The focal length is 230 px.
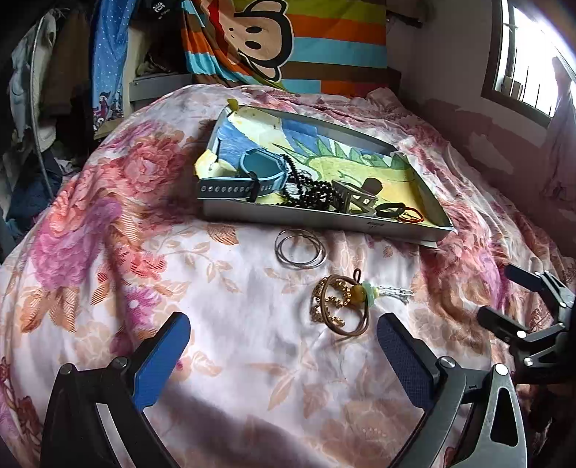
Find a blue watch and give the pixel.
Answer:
(258,172)

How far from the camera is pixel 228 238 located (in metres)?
0.197

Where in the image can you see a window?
[525, 62]

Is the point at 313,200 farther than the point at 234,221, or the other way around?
the point at 313,200

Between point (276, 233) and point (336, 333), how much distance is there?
0.113 meters

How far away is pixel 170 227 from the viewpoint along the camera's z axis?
0.186m

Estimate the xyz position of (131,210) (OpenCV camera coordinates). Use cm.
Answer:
(-16.3, -2.7, 19.3)

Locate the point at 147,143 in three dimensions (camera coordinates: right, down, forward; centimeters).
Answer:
(-22.6, -15.2, 29.3)

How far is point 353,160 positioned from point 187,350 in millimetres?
381

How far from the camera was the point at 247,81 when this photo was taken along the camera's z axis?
1104 millimetres

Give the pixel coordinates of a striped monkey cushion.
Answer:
(288, 36)

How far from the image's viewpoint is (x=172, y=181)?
253 millimetres

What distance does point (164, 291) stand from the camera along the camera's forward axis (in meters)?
0.134

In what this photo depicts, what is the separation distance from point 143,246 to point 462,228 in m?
0.449

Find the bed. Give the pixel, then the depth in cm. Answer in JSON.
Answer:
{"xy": [105, 252], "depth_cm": 13.7}

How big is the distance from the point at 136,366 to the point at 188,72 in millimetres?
1306

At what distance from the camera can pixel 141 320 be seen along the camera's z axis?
0.354 feet

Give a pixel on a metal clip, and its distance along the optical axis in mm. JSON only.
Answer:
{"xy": [355, 199], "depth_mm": 239}

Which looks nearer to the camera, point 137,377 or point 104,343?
point 137,377

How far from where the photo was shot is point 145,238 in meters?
0.166

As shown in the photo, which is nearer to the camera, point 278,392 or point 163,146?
point 278,392

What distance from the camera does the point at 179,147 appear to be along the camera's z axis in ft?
0.939

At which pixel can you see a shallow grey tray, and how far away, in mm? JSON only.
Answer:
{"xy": [324, 217], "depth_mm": 225}
